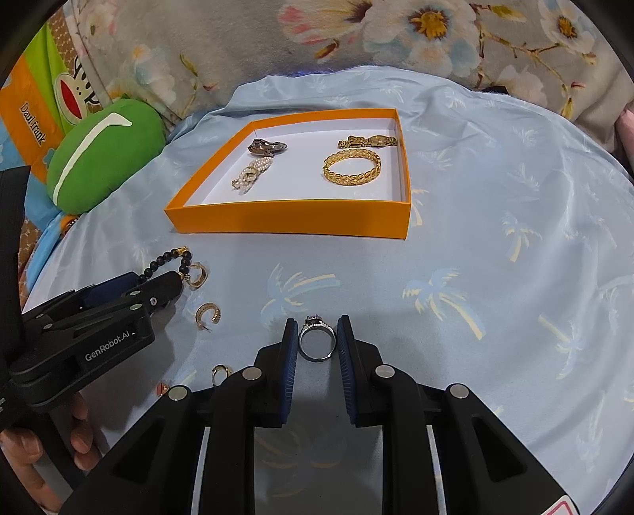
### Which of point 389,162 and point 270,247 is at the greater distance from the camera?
Point 389,162.

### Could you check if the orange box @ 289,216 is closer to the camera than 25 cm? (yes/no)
Yes.

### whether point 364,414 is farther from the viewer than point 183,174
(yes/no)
No.

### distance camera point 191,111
43.9 cm.

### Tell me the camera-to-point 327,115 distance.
27.8 cm.

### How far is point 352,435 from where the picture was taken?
9.2 cm.

